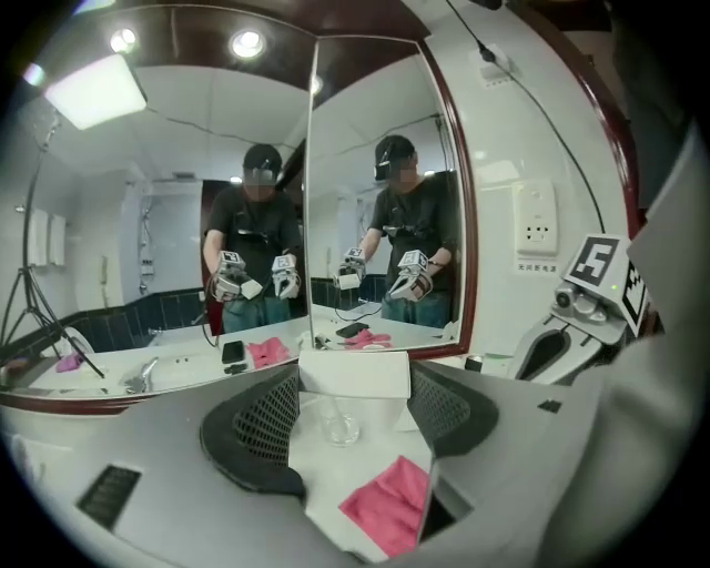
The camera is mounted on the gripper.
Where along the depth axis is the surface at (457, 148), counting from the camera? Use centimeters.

30.1 centimeters

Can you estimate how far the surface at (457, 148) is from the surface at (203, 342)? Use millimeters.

1162 millimeters

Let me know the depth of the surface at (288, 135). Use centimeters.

99.6 centimeters

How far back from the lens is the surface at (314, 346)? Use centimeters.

35.1 centimeters

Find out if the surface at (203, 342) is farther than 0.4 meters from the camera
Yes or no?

Yes

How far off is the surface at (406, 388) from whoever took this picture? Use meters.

0.080 meters

